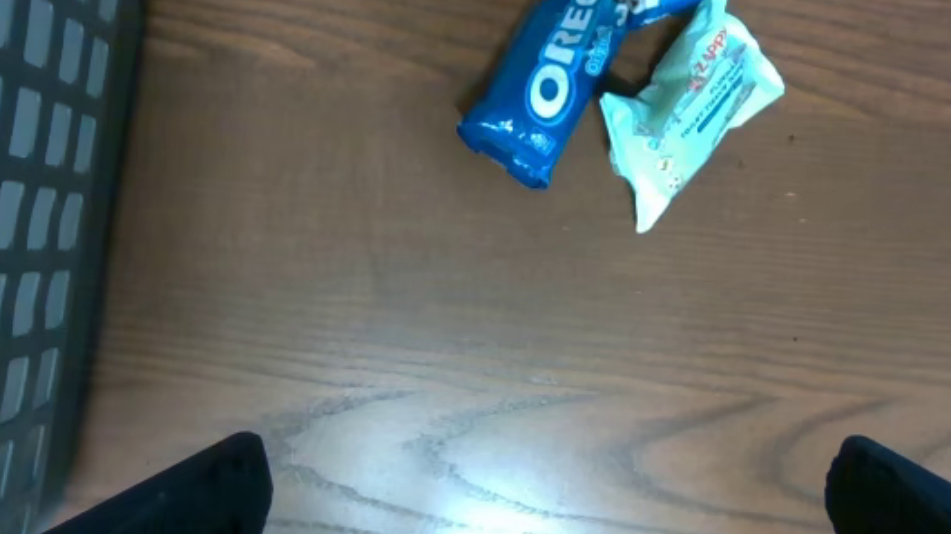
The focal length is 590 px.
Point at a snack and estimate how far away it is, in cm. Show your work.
Location: (716, 80)
Edges: (616, 172), (750, 38)
Span in pixels = sqrt((750 - 616)^2 + (172 - 38)^2) = 190 px
Real span: about 10.5 cm
Distance = focal length * real span / span in pixels = 590 * 10.5 / 190 = 32.6 cm
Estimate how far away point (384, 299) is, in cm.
34.0
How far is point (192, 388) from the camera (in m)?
0.325
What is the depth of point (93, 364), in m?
0.318
